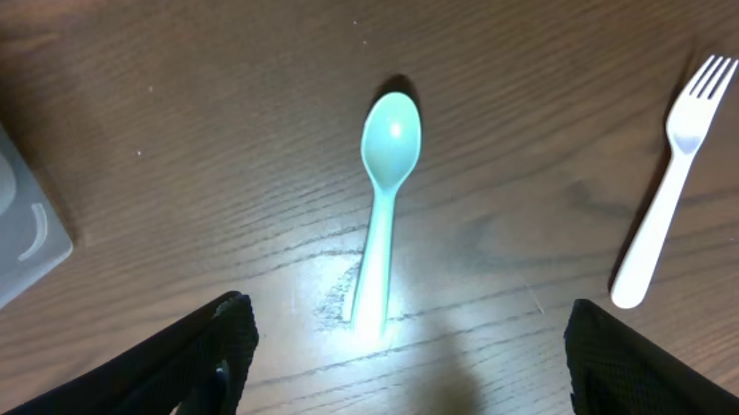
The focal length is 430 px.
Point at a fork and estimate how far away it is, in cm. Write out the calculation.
Position in the image: (696, 103)
Edges: (616, 305), (716, 57)
Span in pixels = √((716 - 616)² + (305 - 57)²) = 267 px
Actual span ≈ 15.7 cm
Distance = focal length × actual span / span in pixels = 430 × 15.7 / 267 = 25.3 cm
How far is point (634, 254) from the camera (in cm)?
26.6
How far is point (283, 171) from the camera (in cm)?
25.2
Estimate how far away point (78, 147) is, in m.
0.244
